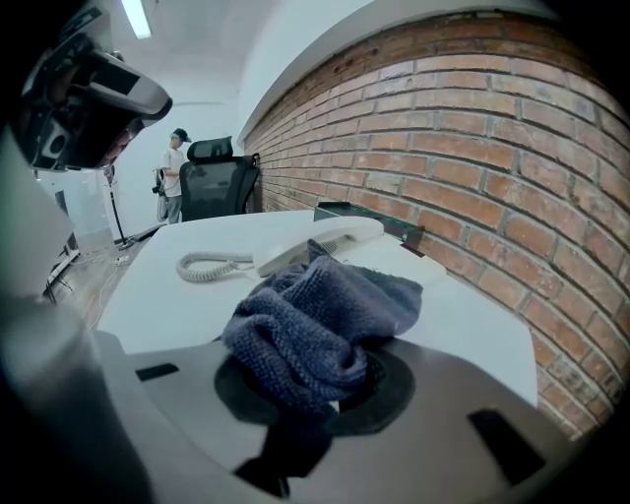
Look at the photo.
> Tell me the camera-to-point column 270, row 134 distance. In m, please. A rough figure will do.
Its depth is about 1.01 m.
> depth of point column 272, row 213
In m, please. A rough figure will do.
It's about 0.56 m away.
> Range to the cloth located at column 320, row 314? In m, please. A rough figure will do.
About 0.07 m from the camera.
